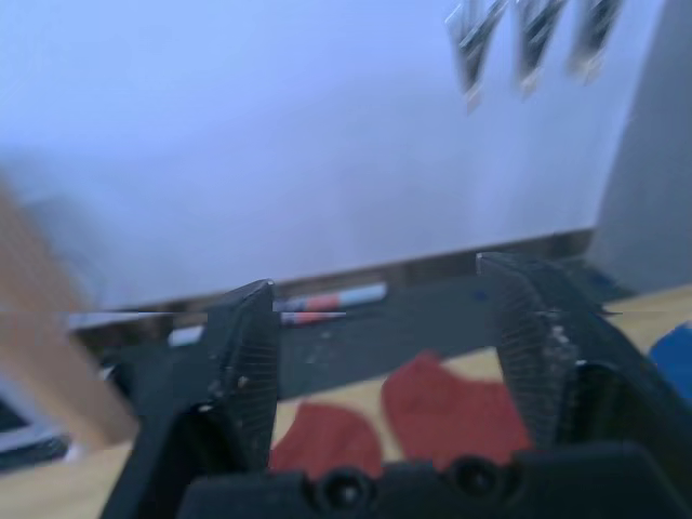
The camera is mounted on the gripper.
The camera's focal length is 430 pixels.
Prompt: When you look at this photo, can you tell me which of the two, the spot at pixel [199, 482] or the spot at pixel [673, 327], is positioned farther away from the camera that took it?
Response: the spot at pixel [673, 327]

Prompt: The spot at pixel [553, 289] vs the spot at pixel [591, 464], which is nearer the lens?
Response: the spot at pixel [591, 464]

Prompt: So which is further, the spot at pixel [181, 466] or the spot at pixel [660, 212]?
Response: the spot at pixel [660, 212]

